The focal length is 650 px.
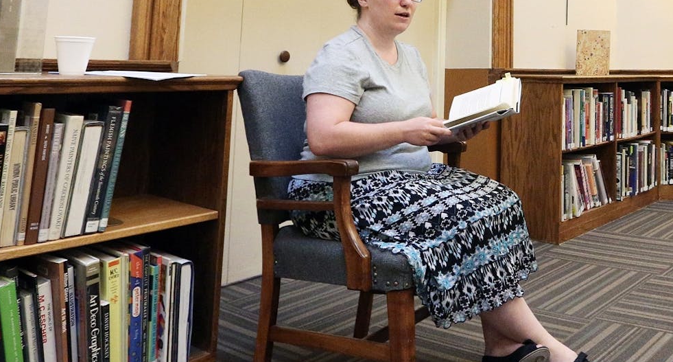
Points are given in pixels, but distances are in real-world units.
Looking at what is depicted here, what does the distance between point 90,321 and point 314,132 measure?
644mm

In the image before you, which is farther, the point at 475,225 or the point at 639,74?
the point at 639,74

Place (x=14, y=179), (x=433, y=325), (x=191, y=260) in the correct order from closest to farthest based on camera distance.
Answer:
1. (x=14, y=179)
2. (x=191, y=260)
3. (x=433, y=325)

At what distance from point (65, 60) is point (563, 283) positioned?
210 cm

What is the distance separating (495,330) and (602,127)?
253cm

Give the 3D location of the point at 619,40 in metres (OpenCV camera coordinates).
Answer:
(2.18, -1.08, 4.80)

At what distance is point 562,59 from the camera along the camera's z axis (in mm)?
4242

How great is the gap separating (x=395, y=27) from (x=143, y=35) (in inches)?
33.5

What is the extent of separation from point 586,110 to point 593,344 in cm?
197

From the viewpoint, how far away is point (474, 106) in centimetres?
158

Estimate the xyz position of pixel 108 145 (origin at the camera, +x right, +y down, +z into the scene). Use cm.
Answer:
(-51, -8, 149)

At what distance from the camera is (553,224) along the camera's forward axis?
11.1ft

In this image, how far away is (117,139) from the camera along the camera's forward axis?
59.2 inches

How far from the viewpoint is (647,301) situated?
2.42 m

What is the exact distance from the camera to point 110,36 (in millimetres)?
2029

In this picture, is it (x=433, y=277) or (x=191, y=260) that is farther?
(x=191, y=260)

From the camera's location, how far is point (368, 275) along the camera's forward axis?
1.46m

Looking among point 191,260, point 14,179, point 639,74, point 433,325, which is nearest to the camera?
point 14,179

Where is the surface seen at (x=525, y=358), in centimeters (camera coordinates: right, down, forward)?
(47, 44, 156)

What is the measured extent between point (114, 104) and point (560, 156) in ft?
8.07

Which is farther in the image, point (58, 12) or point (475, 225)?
point (58, 12)

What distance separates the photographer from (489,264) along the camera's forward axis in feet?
5.12

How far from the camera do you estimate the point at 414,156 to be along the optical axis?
5.66 ft
